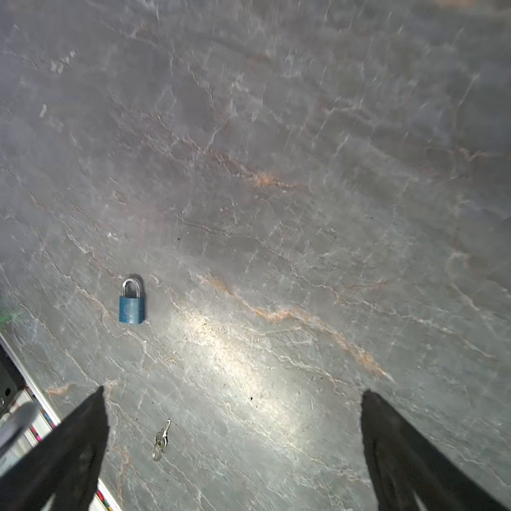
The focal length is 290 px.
If the image is read out row by row starting from the top, is the small key @ (161, 439) reached after the blue padlock? Answer: yes
Which side of the photo is the blue padlock on, right or left? Answer: left
After giving the photo a quarter turn to the right, is the gripper below or above the blue padlock? Answer: below
Would the horizontal pixel coordinate of the centre be larger than that of the small key @ (161, 439)? Answer: yes
If the gripper moved right, as seen from its wrist camera, would that carry it toward the small key @ (161, 439)? Answer: no
